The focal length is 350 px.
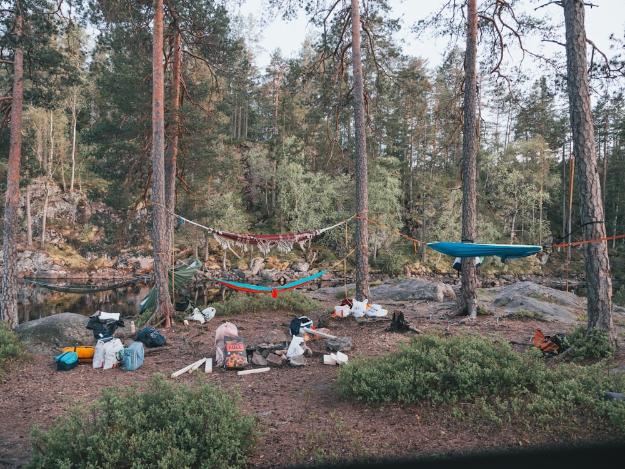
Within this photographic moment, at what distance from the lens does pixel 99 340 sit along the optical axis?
4.43 metres

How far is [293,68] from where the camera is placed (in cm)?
785

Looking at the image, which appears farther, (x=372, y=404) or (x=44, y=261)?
(x=44, y=261)

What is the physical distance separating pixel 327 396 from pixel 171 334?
328cm

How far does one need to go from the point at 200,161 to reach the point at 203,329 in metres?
5.68

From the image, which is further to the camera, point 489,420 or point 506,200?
point 506,200

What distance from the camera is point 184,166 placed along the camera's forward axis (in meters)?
8.81

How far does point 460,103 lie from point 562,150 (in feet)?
52.1

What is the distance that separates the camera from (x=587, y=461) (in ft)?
6.40

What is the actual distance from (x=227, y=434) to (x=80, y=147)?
2263 cm

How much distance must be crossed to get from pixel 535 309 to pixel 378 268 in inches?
467

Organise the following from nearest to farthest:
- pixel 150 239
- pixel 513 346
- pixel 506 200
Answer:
pixel 513 346 → pixel 150 239 → pixel 506 200

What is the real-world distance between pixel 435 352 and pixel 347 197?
15.9m

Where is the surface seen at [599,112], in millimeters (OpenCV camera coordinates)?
(9401, -3979, 11602)

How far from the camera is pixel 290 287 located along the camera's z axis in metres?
6.17

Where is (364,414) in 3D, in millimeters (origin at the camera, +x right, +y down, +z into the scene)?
(402, 1402, 2766)

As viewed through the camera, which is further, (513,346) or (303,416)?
(513,346)

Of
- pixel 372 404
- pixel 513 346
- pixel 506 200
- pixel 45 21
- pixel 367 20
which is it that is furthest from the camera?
pixel 506 200

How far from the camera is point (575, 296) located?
857 centimetres

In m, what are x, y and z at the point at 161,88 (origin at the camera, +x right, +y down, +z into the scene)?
(-2.56, -2.48, 6.02)

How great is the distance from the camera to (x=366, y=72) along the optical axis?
8.41 m

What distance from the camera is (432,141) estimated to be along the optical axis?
18.7 meters

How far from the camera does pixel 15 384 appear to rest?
3639 millimetres
